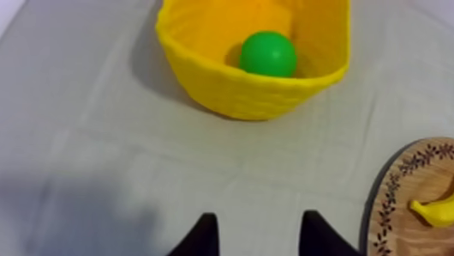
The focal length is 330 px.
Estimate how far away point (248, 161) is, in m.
0.38
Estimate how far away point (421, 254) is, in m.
0.39
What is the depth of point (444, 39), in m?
0.53
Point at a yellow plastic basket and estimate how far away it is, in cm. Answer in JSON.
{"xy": [250, 94], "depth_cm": 30.7}
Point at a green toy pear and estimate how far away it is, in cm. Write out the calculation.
Position in the image: (267, 53)
Edge pixels: (241, 49), (297, 57)
Span in the image = √((297 − 241)² + (57 − 49)²) = 57 px
Real span ≈ 6.4 cm
Distance from the camera = focal length × real span / span in the image = 330 × 6.4 / 57 = 37.1 cm
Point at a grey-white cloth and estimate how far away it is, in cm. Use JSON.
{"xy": [96, 155], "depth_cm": 34.9}
